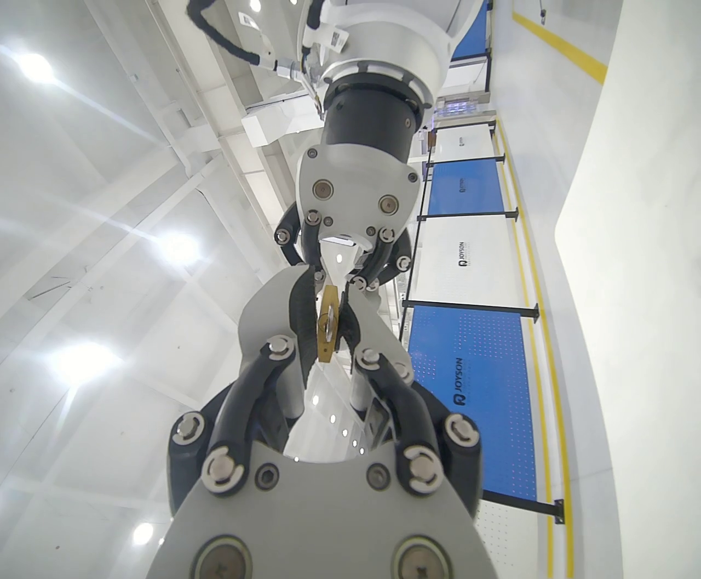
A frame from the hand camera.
Given 4 m, is pixel (x=191, y=133) nearer the camera than that?

No.

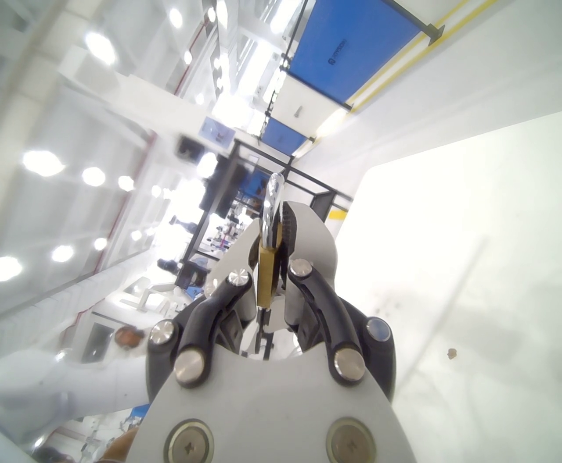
Given 0.06 m, is pixel (x=377, y=364) nearer the camera than that?

No.

